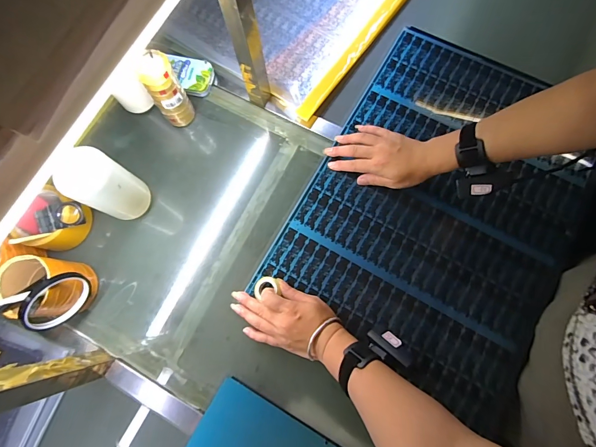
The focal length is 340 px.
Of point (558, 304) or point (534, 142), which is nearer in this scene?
point (534, 142)

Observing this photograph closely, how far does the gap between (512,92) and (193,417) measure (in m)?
0.753

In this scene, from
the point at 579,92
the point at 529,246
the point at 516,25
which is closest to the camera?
the point at 579,92

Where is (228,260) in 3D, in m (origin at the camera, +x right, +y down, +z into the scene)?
(-0.114, 0.060, 0.558)

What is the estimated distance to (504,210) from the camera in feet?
1.783

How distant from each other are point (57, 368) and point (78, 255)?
0.230m

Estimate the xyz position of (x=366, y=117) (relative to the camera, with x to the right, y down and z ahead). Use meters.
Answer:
(0.121, -0.188, 0.600)

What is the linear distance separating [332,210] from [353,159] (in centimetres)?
9.1

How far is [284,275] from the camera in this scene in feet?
1.767

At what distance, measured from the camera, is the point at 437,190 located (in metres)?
0.557

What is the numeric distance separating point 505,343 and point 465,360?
0.204ft

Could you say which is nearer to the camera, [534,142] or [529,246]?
[534,142]

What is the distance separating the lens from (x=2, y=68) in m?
0.271

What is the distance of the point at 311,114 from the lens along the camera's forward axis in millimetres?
600

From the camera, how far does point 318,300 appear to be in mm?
502

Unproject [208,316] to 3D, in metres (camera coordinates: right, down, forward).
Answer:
(-0.141, 0.147, 0.536)

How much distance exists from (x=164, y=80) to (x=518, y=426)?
2.350ft

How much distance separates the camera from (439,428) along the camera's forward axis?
0.303 m

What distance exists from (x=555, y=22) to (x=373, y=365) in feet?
2.863

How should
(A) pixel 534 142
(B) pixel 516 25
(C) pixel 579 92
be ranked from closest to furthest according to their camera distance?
(C) pixel 579 92 < (A) pixel 534 142 < (B) pixel 516 25

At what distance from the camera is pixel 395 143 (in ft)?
1.751

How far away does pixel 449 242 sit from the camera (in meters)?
0.542
